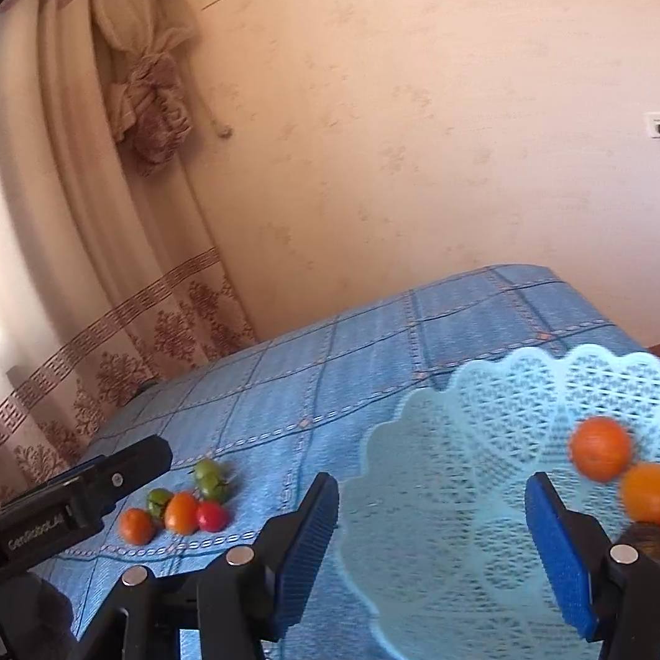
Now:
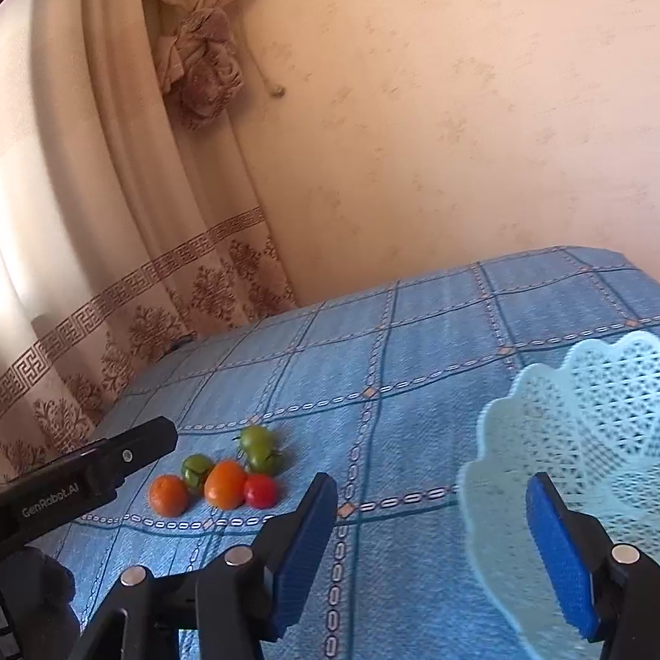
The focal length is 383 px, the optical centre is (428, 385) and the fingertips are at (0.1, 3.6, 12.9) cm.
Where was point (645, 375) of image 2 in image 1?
[535, 387]
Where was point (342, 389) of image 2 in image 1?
[281, 422]
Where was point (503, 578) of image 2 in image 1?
[375, 587]
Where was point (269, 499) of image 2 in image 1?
[219, 524]
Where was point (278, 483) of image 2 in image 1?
[226, 509]
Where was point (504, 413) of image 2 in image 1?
[389, 435]
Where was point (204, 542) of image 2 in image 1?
[167, 565]
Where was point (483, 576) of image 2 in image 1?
[357, 586]
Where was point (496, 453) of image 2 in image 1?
[381, 473]
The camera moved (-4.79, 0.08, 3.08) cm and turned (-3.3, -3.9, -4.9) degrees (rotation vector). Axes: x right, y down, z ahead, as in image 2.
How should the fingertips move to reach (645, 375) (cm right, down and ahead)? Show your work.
In image 1: (535, 387)
Lens distortion: too large to triangulate
Depth: about 21.4 cm
Right of the camera: about 13.7 cm
Down from the camera: about -0.6 cm
From the fingertips = (right, down, depth) - fingertips = (13.7, -0.6, 21.4) - (0.1, 3.6, 12.9) = (13.6, -4.2, 8.5) cm
Between the fingers? no
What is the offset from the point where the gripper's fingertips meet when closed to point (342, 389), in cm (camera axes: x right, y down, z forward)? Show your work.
In image 1: (281, 422)
Lens distortion: too large to triangulate
Depth: about 36.1 cm
Right of the camera: about -8.2 cm
Down from the camera: about 0.5 cm
From the fingertips = (right, down, depth) - fingertips = (-8.2, 0.5, 36.1) - (0.1, 3.6, 12.9) = (-8.3, -3.1, 23.2) cm
Between the fingers? no
